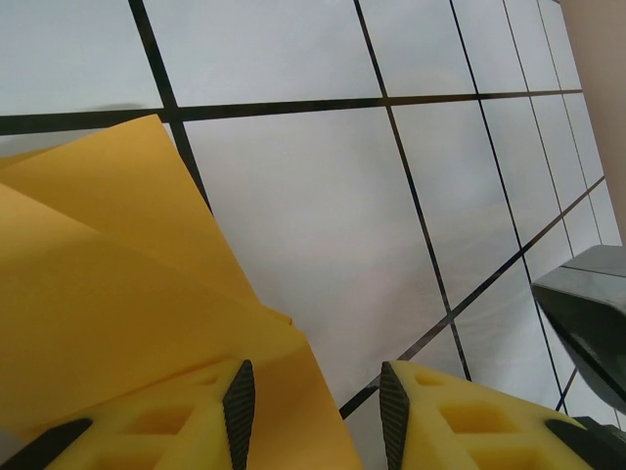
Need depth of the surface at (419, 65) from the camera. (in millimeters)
Close to 193 millimeters.

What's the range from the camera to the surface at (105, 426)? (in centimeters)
6.3 centimeters from the camera.

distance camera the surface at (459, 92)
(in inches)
The surface at (459, 92) sits about 8.6 inches away.

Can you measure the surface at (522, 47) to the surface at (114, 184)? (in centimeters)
That's roughly 34.3 centimeters.

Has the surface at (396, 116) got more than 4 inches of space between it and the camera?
Yes

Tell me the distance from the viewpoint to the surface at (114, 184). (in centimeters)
Its depth is about 8.7 centimeters.

